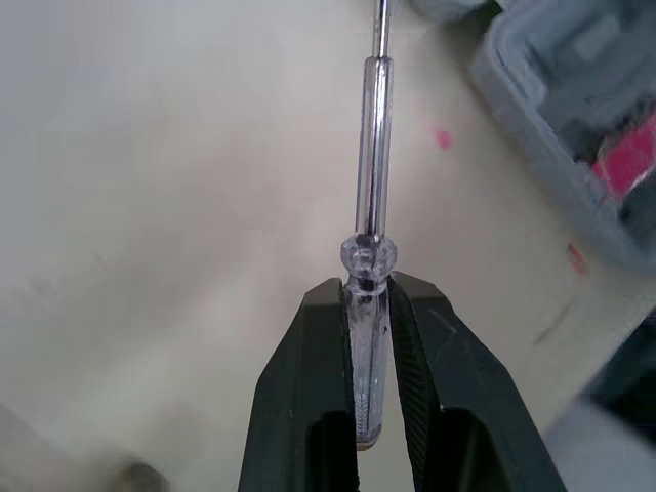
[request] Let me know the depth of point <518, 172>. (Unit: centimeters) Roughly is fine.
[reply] Approx. 17 centimeters
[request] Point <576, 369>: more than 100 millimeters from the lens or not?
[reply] Yes
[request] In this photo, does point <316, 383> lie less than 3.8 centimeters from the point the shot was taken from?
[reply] No
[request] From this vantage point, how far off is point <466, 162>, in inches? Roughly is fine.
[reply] Approx. 6 inches
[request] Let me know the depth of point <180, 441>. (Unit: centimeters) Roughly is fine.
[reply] Approx. 14 centimeters
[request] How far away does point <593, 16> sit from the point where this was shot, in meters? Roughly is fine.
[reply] Approx. 0.17 meters
